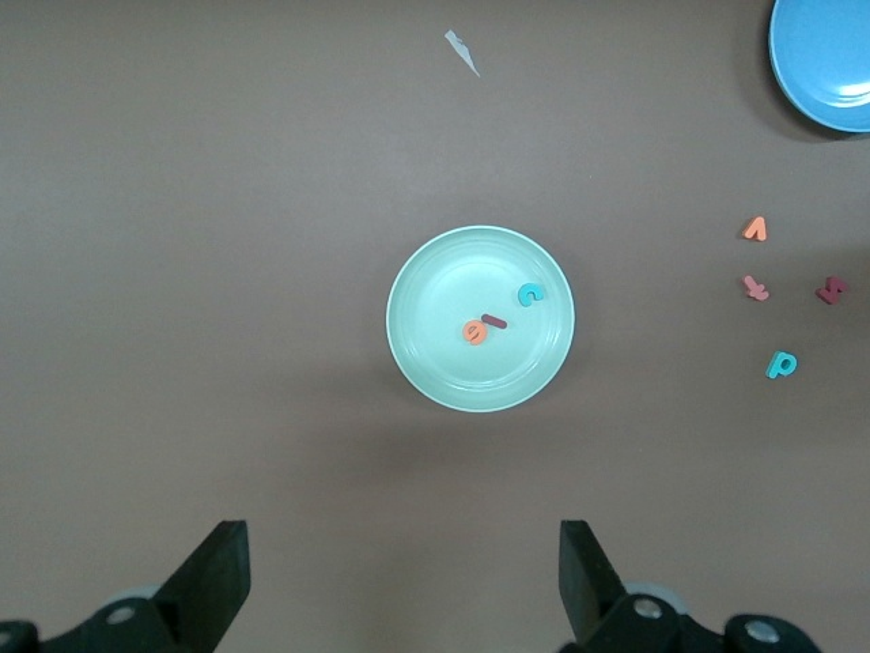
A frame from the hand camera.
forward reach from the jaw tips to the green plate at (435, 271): 0.410 m.
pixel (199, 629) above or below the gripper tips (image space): Below.
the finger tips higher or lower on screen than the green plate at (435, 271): Lower.
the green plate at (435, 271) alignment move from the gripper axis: Right 0.006 m and up 0.092 m.
